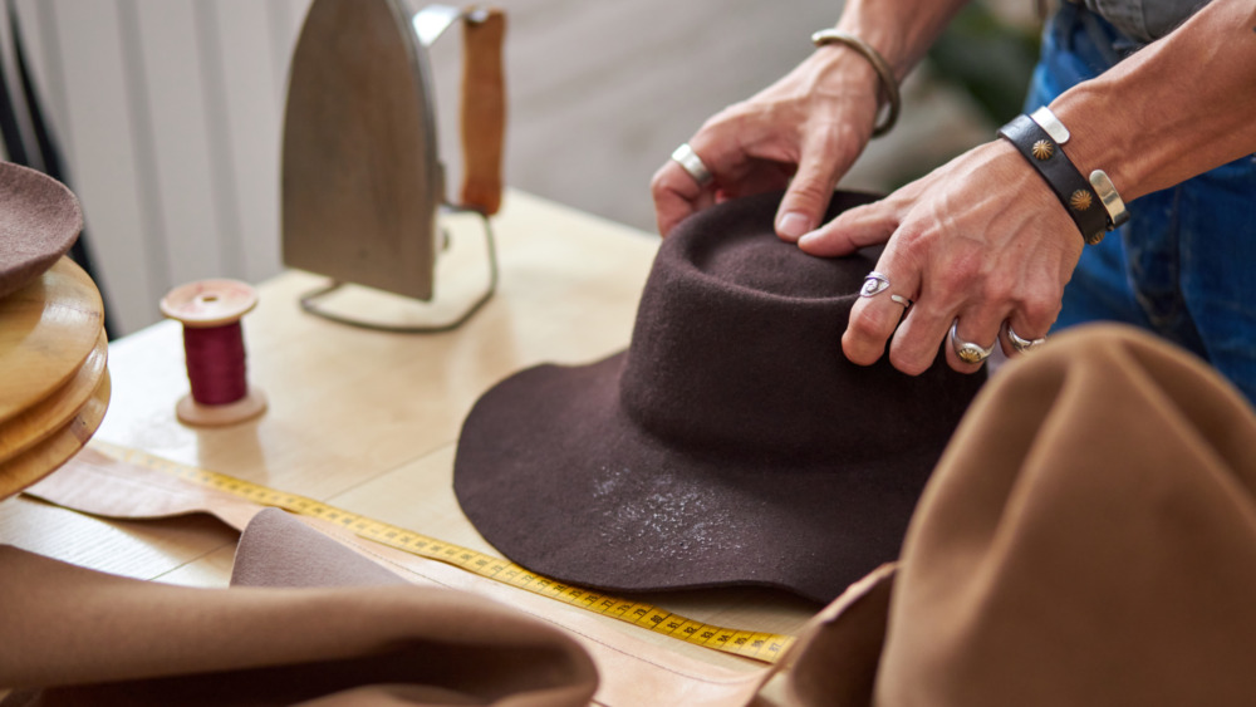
| physical length of the leather cuff bracelet at pixel (1059, 172) (centimeters) | 6.5 |
| the red thread spool at pixel (215, 352) len (centimeters) | 7.9 |
| farther object (the brown felt hat at pixel (714, 430) | the silver bracelet at pixel (876, 65)) | silver bracelet |
